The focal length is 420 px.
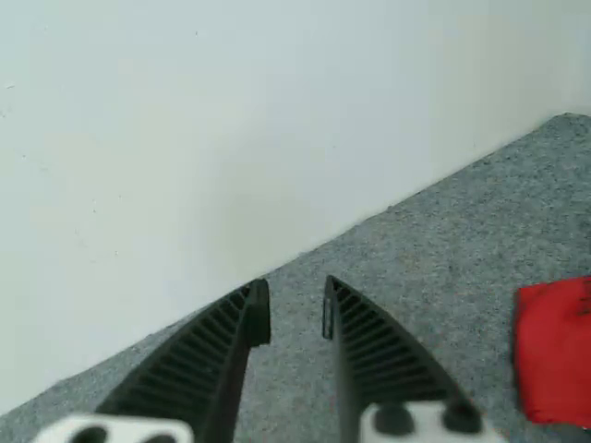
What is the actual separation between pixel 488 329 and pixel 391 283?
0.111m

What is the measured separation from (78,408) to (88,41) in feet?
1.205

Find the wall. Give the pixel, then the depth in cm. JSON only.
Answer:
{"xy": [232, 121], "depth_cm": 41.0}

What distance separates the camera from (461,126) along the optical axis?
1.885 ft

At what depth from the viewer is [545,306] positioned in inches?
15.81

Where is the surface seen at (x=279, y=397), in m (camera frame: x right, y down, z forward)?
(-0.014, 0.173, 0.413)

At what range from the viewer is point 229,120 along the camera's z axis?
40.8 cm

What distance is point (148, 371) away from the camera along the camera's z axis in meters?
0.091

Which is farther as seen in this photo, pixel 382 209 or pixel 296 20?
pixel 382 209

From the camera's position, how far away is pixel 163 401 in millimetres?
84

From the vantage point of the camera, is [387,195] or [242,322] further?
[387,195]

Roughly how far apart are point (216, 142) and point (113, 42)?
12.3cm

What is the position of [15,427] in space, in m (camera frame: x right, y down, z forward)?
(-0.298, 0.220, 0.442)

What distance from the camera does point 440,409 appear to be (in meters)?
0.077

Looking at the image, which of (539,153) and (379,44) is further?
(539,153)

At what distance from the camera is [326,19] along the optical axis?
40.2 cm

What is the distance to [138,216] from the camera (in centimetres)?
41.6

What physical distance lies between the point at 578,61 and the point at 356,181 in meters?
0.400
